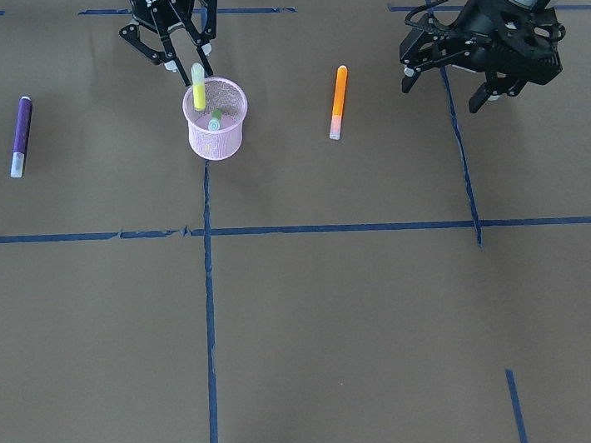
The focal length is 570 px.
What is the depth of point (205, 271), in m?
0.811
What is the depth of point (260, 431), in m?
0.729
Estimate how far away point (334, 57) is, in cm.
96.8
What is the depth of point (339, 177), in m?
0.881
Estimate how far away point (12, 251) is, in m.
0.812
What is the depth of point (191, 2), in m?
0.723
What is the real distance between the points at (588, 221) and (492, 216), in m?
0.149
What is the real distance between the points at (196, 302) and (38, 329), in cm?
21.4
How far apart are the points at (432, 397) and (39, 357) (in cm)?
51.8
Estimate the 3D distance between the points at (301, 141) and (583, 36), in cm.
55.7
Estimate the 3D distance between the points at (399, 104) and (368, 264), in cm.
27.3
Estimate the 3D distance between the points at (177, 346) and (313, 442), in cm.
21.2
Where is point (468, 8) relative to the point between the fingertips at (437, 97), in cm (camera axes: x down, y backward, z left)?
-8.3, 10.9, 0.3
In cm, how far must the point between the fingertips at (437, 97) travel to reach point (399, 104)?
20.6
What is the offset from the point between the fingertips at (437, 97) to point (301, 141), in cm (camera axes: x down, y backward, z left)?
4.8, -17.0, 15.5
